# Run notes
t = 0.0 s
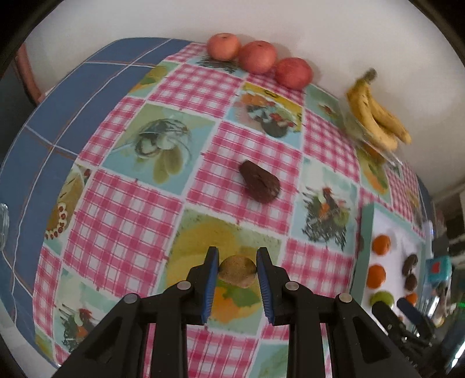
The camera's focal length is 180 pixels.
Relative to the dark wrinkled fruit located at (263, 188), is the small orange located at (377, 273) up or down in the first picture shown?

down

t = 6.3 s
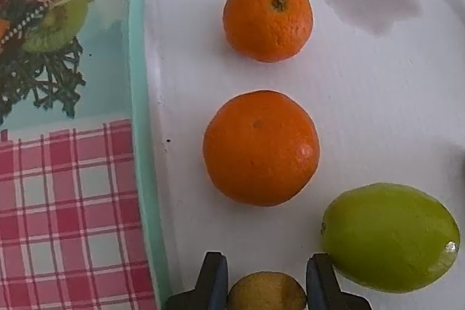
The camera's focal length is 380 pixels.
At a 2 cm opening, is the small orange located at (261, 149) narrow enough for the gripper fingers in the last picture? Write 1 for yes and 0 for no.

0

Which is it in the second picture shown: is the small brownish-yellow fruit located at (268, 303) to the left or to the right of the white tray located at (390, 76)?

left

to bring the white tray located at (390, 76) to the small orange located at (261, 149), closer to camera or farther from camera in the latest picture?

closer

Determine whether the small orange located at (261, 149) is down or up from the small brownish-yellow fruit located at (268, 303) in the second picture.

up

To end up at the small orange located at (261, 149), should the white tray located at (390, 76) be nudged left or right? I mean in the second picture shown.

left

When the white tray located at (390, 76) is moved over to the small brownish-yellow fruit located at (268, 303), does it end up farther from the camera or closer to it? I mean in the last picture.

closer

